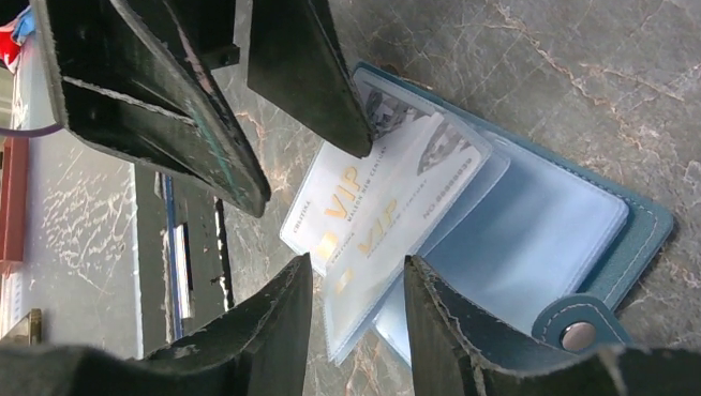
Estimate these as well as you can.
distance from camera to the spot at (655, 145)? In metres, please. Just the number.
0.146

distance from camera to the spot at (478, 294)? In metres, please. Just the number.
0.169

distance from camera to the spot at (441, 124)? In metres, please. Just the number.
0.174

